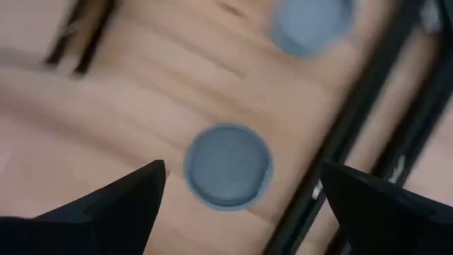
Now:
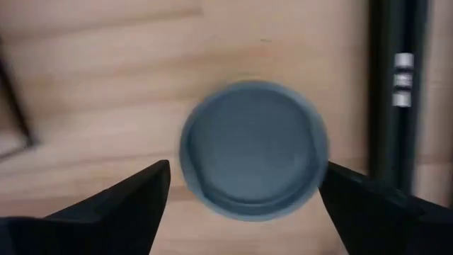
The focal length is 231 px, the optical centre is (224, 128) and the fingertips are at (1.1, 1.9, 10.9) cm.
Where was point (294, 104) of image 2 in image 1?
[264, 152]
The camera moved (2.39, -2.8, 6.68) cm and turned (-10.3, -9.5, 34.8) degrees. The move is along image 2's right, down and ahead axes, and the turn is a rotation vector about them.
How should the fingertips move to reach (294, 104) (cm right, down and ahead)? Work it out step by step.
In image 1: (264, 152)
Lens distortion: small
Corrected for the turn = (264, 152) rotated by (10.3, 9.5, -34.8) degrees = (298, 73)
Shift in y = 73 - 104 = -31 px
Pixels from centre = 73 - 128 = -55 px
Depth = (focal length × move down - pixels from centre × move ahead) / shift = (231 × (-2.8) - (-55) × 6.68) / (-31) = (-646.8 - (-367.4)) / (-31) = -279.4 / (-31) = 9.0 cm
Right of the camera = (x - centre x) × depth / focal length = (294 - 224) × 9.0 / 231 = 2.7 cm
Down from the camera = (y - centre y) × depth / focal length = (104 - 128) × 9.0 / 231 = -0.9 cm
Offset = (right, down, depth) - fingertips = (2.7, -0.9, 9.0) - (1.1, 1.9, 10.9) = (1.6, -2.8, -1.9) cm
Would closing now pinch that exact spot? no
